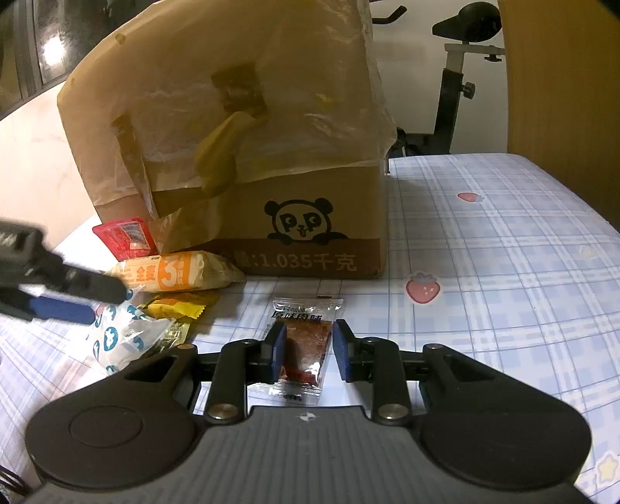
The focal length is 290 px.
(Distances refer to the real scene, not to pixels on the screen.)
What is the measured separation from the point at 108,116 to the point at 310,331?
0.739 feet

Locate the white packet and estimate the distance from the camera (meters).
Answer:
[119,341], 0.152 meters

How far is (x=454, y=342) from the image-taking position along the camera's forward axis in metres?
0.147

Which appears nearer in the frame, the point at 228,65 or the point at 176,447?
the point at 176,447

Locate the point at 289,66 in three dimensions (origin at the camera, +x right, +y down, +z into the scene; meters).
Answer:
(-0.010, -0.101, 0.129)

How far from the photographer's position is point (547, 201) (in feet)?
0.794

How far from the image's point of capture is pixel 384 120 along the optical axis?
158mm

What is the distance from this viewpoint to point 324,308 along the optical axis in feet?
0.633

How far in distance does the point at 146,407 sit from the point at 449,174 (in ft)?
1.267

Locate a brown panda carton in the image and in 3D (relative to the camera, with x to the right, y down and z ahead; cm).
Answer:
(310,217), at (0.1, -2.6, 18.7)

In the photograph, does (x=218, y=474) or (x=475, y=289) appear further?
(x=475, y=289)

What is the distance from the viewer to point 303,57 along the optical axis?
0.125 meters

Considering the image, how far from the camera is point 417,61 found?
3.024 ft

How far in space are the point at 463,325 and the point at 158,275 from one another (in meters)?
0.213

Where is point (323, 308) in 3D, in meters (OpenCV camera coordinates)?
(0.010, 0.034, 0.193)

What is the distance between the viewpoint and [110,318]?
170mm

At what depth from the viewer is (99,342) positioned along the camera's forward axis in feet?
0.520

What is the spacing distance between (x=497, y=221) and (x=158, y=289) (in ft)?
0.989

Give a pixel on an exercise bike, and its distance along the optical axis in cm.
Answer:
[453,97], 69.8 cm

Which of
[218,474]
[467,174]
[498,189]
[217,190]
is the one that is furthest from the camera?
[467,174]

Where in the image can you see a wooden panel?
(561, 78)
